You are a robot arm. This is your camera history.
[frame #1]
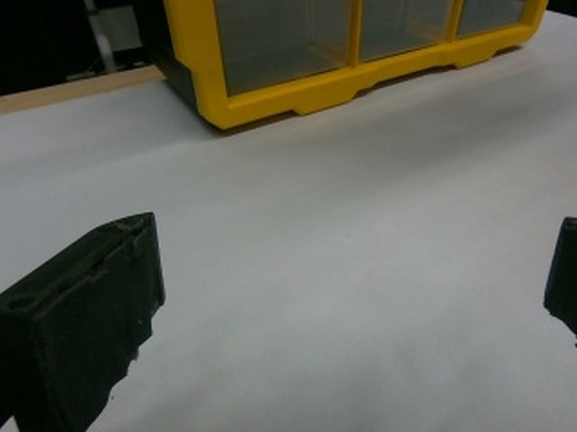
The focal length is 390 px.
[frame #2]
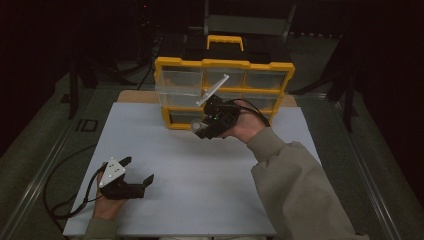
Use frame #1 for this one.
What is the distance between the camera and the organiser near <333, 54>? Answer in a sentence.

Seen from the camera, the organiser near <333, 54> lies at a depth of 0.310 m.

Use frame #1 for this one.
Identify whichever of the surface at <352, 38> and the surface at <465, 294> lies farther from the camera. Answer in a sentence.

Given the surface at <352, 38> and the surface at <465, 294>, the farther one from the lens is the surface at <352, 38>.

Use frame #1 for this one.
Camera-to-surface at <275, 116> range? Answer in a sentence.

Seen from the camera, the surface at <275, 116> lies at a depth of 0.314 m.

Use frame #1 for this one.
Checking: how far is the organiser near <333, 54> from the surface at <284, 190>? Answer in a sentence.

A string stretched from the organiser near <333, 54> to the surface at <284, 190> would measure 0.137 m.

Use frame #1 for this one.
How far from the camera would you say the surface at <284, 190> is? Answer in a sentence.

Judging by eye, the surface at <284, 190> is 0.242 m from the camera.

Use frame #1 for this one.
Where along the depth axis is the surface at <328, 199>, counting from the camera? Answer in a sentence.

The z-distance from the camera to the surface at <328, 199> is 0.235 m.

